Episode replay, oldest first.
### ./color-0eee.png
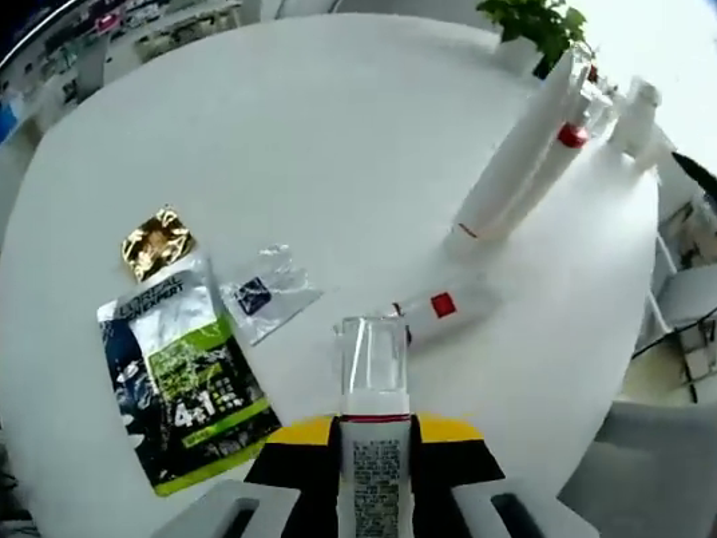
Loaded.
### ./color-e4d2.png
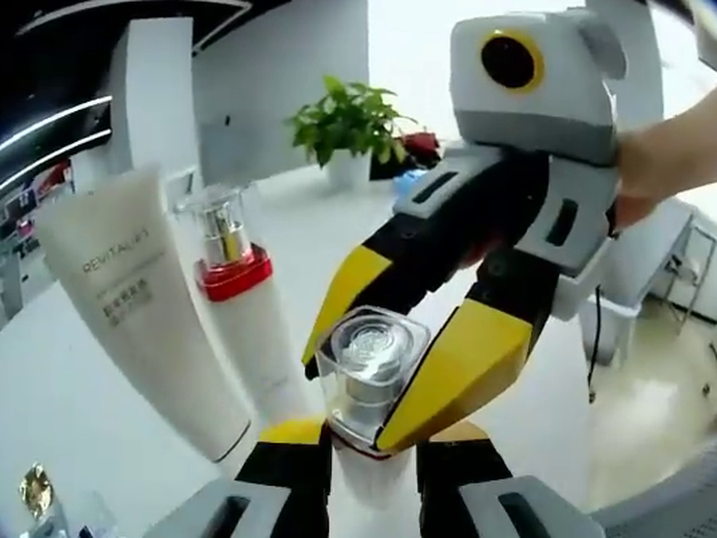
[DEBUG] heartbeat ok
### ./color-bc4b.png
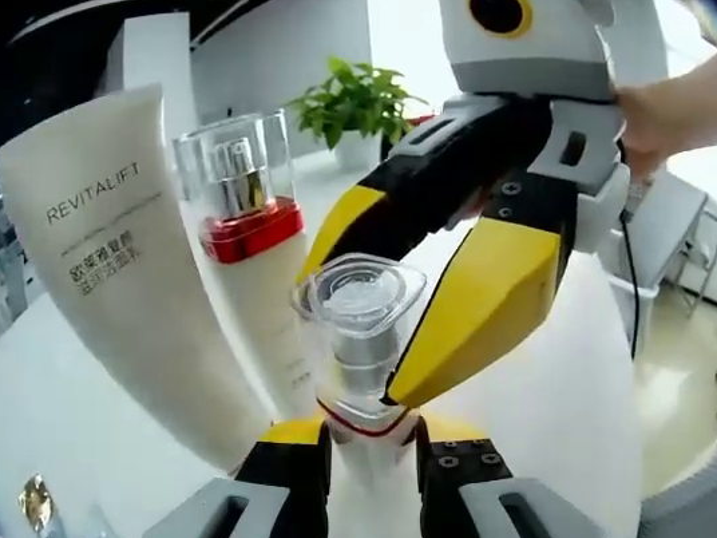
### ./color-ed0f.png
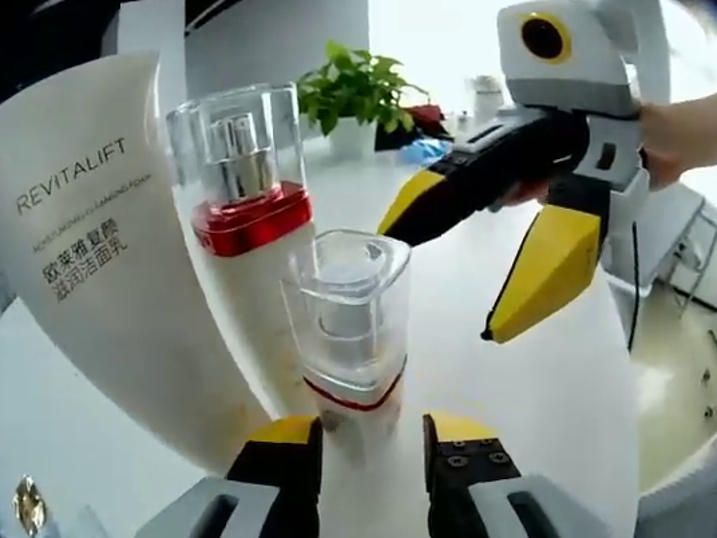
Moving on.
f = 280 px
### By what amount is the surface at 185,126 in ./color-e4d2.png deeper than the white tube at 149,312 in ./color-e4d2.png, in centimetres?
How much farther the surface at 185,126 in ./color-e4d2.png is than the white tube at 149,312 in ./color-e4d2.png from the camera: 198.5 centimeters.

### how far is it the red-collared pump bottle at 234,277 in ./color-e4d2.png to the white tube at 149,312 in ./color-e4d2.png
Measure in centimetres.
The segment joining the red-collared pump bottle at 234,277 in ./color-e4d2.png and the white tube at 149,312 in ./color-e4d2.png has a length of 4.4 centimeters.

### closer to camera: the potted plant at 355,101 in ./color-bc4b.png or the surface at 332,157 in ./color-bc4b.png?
Out of the potted plant at 355,101 in ./color-bc4b.png and the surface at 332,157 in ./color-bc4b.png, closest to the camera is the potted plant at 355,101 in ./color-bc4b.png.

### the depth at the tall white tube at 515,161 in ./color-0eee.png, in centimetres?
The scene depth at the tall white tube at 515,161 in ./color-0eee.png is 13.8 centimeters.

